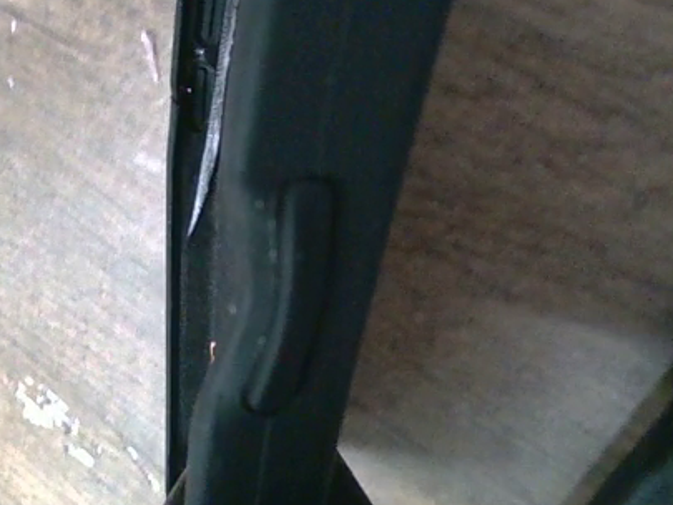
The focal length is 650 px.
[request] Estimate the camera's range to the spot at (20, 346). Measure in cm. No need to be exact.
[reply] The camera is 18 cm from the spot at (20, 346).
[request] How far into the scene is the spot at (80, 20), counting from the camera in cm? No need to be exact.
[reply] The depth is 13 cm.
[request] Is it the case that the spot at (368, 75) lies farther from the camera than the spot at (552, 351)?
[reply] no
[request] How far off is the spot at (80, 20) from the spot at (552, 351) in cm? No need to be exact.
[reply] Roughly 11 cm in a straight line.
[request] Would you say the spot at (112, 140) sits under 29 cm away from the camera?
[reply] yes
